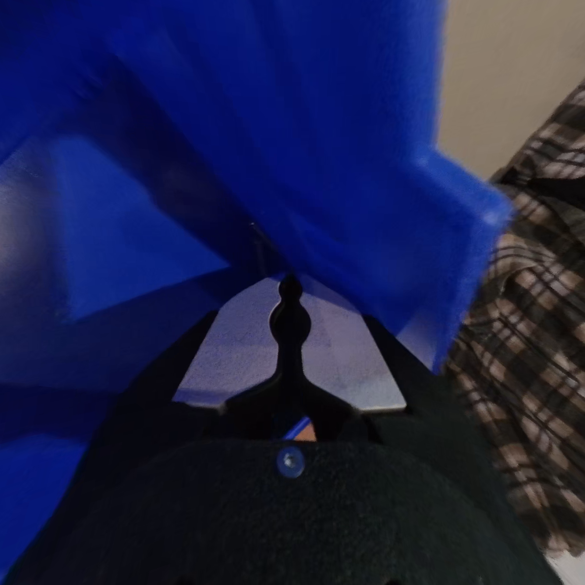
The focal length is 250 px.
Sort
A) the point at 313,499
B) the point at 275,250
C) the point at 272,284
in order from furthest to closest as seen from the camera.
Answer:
the point at 275,250, the point at 272,284, the point at 313,499

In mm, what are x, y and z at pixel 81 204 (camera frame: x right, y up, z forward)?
(-74, 31, 86)

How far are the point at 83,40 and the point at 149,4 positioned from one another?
0.02 metres

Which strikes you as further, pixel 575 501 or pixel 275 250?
pixel 575 501

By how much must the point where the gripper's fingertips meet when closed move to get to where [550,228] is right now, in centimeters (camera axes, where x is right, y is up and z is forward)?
(26.2, 5.5, 10.6)

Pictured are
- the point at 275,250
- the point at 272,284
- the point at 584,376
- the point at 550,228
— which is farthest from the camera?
the point at 550,228

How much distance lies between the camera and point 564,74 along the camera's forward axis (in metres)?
0.23

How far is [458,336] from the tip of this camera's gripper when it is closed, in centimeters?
28.3

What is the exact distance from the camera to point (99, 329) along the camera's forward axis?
0.12m

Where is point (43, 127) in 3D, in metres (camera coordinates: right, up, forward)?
(-0.072, 0.048, 0.071)

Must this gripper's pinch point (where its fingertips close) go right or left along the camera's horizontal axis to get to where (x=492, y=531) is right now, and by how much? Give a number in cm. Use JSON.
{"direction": "right", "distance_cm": 3.5}

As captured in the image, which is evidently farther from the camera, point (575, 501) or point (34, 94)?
point (575, 501)

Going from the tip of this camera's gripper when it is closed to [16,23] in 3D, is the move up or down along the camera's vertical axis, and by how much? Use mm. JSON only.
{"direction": "up", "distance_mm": 55}

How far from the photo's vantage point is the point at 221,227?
0.12m

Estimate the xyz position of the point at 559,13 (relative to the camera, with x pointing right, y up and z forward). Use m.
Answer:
(0.189, 0.198, 0.174)

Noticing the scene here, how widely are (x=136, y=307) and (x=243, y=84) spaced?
0.11 m

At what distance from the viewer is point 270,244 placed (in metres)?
0.14

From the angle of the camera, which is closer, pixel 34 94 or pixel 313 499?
pixel 313 499

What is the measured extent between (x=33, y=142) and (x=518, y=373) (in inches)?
15.32

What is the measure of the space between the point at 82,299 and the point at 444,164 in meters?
0.13

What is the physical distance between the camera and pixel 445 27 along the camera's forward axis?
12.8 centimetres

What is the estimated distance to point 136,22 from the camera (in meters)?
0.07

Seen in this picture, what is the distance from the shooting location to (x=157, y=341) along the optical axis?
0.14 metres

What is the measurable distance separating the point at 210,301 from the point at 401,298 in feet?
0.35

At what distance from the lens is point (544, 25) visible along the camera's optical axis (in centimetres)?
17.3

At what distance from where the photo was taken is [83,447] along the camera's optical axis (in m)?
0.16

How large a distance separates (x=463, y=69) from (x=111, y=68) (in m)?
0.20
